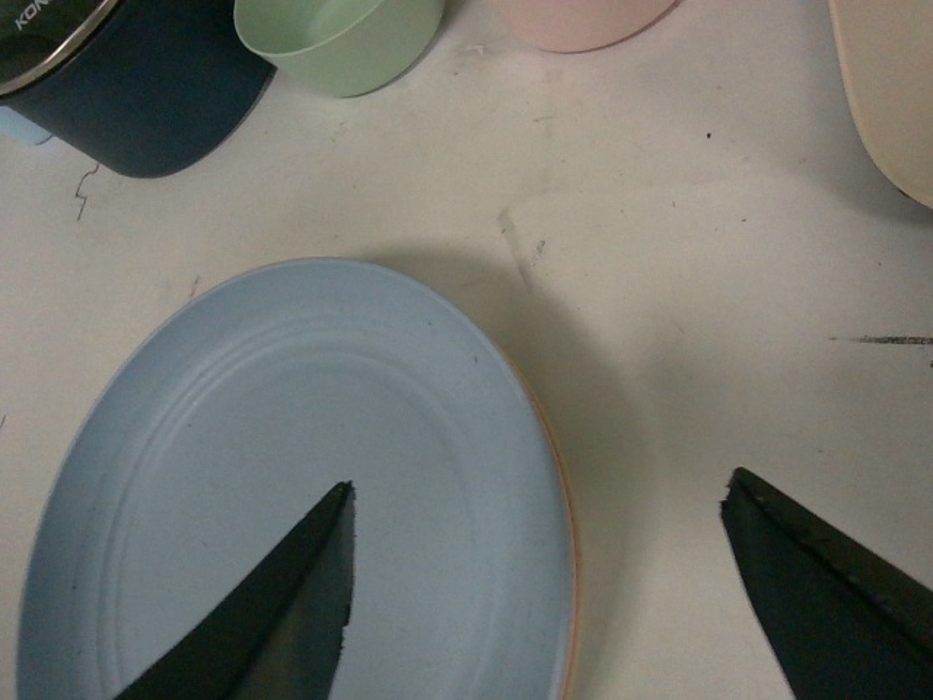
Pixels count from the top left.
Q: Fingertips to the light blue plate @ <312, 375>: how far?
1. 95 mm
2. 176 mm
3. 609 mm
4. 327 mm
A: 2
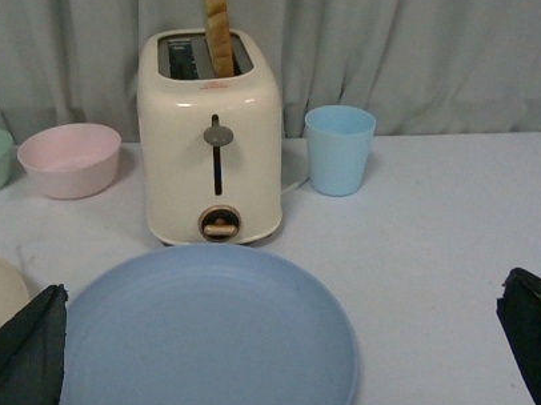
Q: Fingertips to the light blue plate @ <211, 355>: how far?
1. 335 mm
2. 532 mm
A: 1
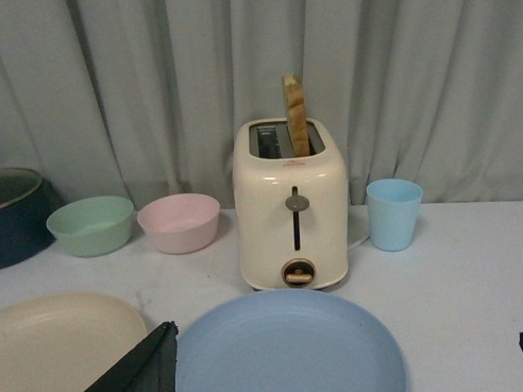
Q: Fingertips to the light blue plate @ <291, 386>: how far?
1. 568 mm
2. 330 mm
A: 2
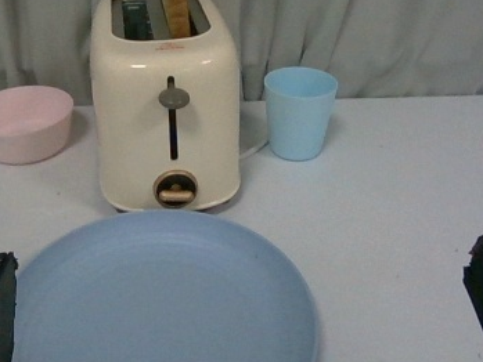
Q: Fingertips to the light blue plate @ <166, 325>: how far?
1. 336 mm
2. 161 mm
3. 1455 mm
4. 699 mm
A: 1
